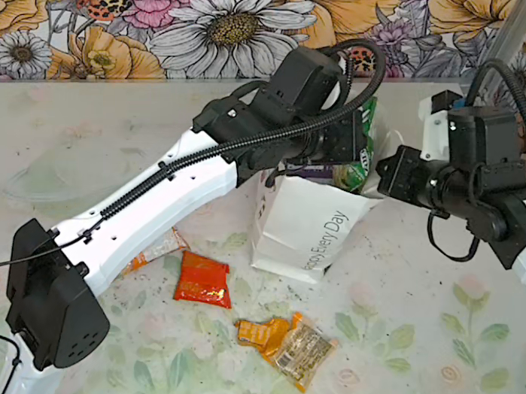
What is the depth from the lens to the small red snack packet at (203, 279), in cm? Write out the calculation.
Edges: (175, 275), (231, 283)
Actual size: about 9.2 cm
Apparent size = sqrt((231 - 175)^2 + (283 - 275)^2) = 57 px
Focal length: about 570 px
Distance = focal length * actual size / apparent size = 570 * 9.2 / 57 = 92.0 cm
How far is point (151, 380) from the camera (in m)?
0.843
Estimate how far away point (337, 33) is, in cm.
118.3
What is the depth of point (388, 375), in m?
0.851
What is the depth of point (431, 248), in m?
0.667
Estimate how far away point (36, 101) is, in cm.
121.5
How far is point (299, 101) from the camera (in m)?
0.603
